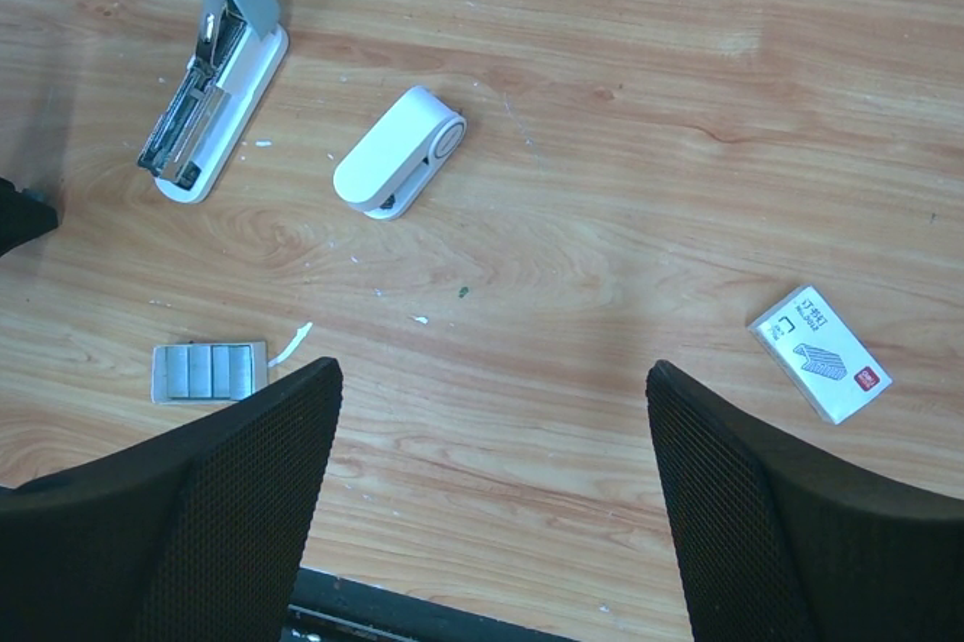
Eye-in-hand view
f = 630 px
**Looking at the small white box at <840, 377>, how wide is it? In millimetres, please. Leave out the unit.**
32

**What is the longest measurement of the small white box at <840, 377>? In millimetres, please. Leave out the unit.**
56

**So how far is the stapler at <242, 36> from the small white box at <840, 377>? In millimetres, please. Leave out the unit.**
314

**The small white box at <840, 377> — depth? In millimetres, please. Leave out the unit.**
267

